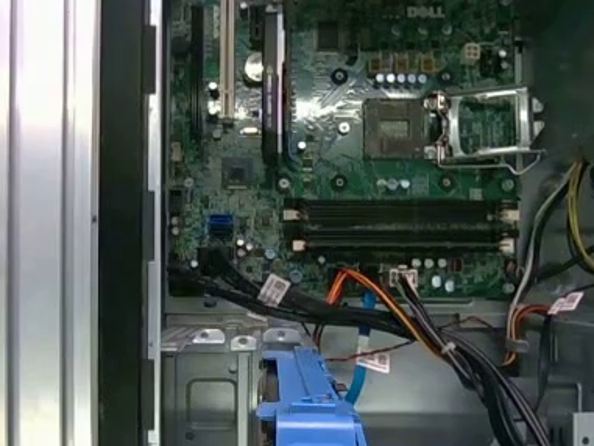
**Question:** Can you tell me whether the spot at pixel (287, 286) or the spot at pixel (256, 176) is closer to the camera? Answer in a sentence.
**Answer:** Of the spot at pixel (287, 286) and the spot at pixel (256, 176), the one in front from the camera's view is the spot at pixel (287, 286).

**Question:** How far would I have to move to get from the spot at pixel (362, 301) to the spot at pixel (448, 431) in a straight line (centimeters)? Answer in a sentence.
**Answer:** The direct distance between the spot at pixel (362, 301) and the spot at pixel (448, 431) works out to 12.6 centimetres.

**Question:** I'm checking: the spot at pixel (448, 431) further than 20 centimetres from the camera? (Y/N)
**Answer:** Y

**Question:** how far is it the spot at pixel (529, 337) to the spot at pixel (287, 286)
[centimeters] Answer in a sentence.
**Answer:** A straight line from the spot at pixel (529, 337) to the spot at pixel (287, 286) would be 17.5 centimetres long.

